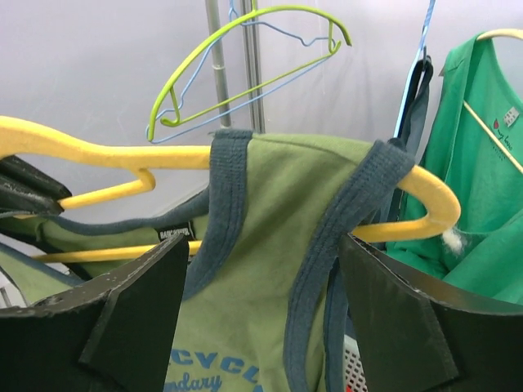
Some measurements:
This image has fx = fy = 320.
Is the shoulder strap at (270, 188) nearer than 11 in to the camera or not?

Yes

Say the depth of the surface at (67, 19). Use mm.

Looks like 560 mm.

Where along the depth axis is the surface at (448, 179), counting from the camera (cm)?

Maybe 48.3 cm.

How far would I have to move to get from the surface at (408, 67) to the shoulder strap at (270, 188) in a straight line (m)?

The distance is about 0.592 m.

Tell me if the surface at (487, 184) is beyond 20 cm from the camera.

Yes

